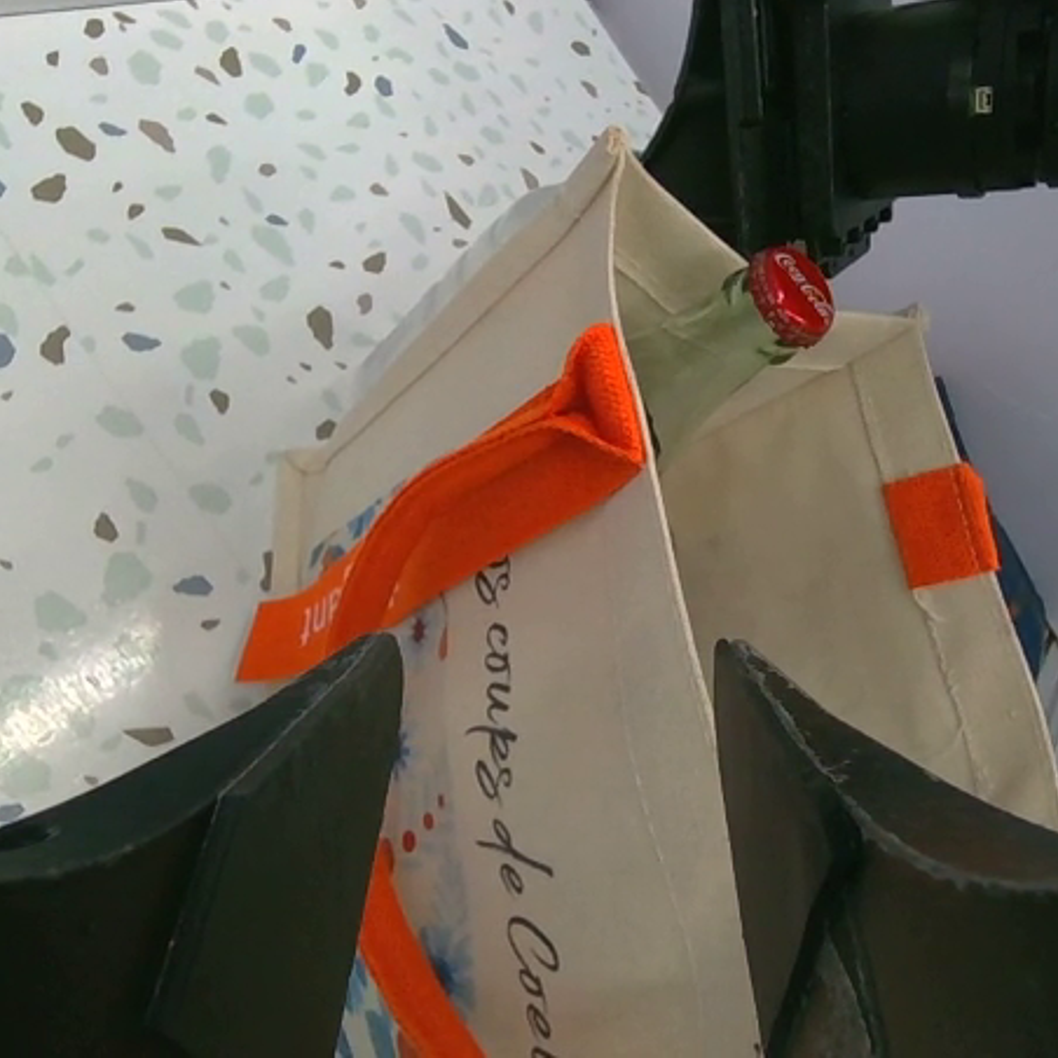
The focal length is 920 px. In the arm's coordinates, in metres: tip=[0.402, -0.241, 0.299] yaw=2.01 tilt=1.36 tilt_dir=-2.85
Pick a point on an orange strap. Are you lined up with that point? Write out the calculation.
Orange strap: at (942, 518)
Spot straight below the gripper: (167, 835)
Offset right in the image ≈ 0.179 m
Offset up in the image ≈ 0.091 m
Image right, in the arm's axes = (cos(yaw), sin(yaw)) = (cos(2.01), sin(2.01)) = (-0.425, 0.905)
Image up, in the arm's axes = (-sin(yaw), cos(yaw)) = (-0.905, -0.425)
Move = offset right × image right + offset up × image up = 0.179 × (-0.425, 0.905) + 0.091 × (-0.905, -0.425) = (-0.158, 0.123) m
Goal = tip + move = (0.402, -0.241) + (-0.158, 0.123) = (0.244, -0.118) m
Distance to move = √((-0.158)² + 0.123²) = 0.200 m
Lined up (within 0.02 m)? 0.200 ≥ 0.02, so no
